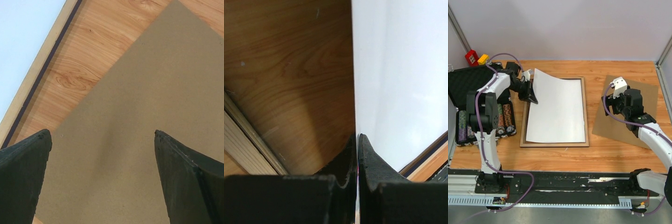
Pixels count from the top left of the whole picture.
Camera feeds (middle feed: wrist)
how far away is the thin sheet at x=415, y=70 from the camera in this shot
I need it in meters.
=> 0.229 meters
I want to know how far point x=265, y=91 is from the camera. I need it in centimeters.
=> 16.0 centimeters
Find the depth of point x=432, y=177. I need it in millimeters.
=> 457 millimeters
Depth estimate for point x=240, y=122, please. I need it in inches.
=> 6.1 inches
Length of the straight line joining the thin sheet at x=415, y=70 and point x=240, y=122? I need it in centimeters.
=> 18.7 centimeters
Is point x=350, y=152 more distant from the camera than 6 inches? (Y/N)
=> N
